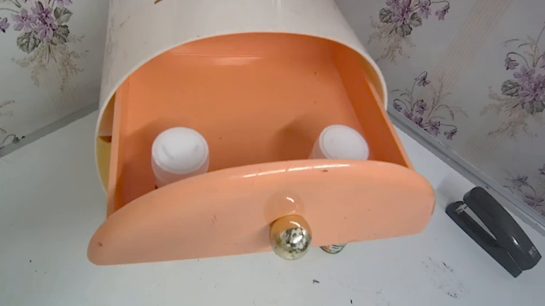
object width the knob near (x=289, y=237): 0.021 m
the knob near (x=289, y=237) z distance from camera: 0.192 m
est. distance the knob near (x=289, y=237) to the black stapler near (x=491, y=229): 0.376 m
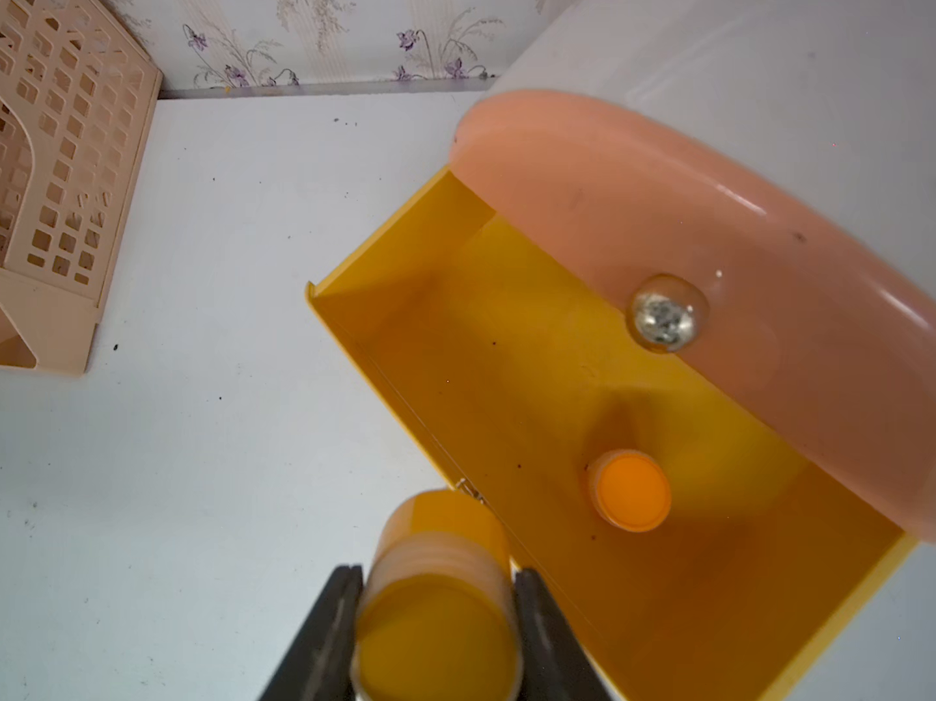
object width the orange lid near (x=629, y=491): 0.035 m
the cabinet near (x=812, y=55) z distance from camera: 0.103 m
est. distance the cabinet near (x=812, y=55) to the orange lid near (x=629, y=491): 0.158 m
